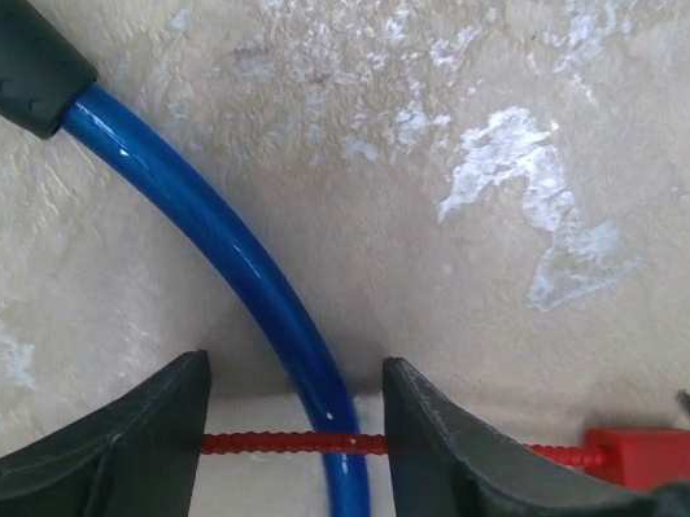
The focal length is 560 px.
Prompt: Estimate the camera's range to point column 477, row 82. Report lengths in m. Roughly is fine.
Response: around 0.14 meters

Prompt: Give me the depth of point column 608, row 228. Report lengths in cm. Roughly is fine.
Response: around 15 centimeters

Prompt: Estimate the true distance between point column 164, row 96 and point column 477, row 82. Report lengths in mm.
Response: around 74 millimeters

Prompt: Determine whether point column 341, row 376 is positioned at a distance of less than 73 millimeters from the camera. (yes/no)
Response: no

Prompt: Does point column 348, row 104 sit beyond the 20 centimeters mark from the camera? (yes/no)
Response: no

